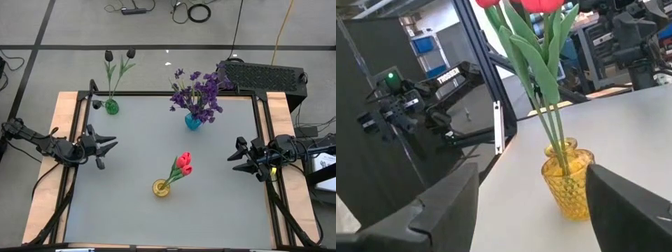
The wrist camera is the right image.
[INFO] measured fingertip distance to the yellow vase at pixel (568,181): 27 cm
